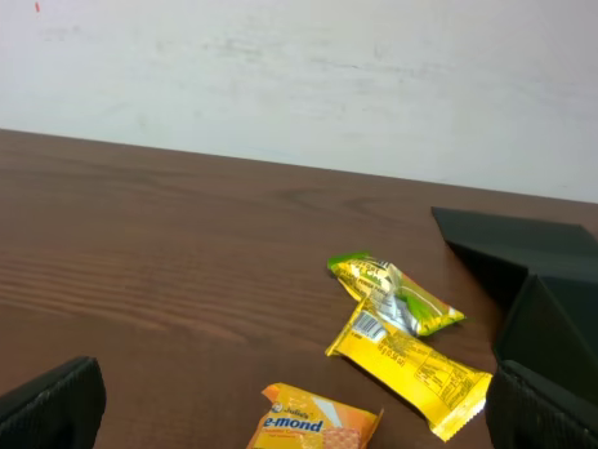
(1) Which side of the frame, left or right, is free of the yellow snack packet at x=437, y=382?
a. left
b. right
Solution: a
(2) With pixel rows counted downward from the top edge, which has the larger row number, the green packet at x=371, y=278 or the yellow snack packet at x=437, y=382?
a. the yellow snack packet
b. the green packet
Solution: a
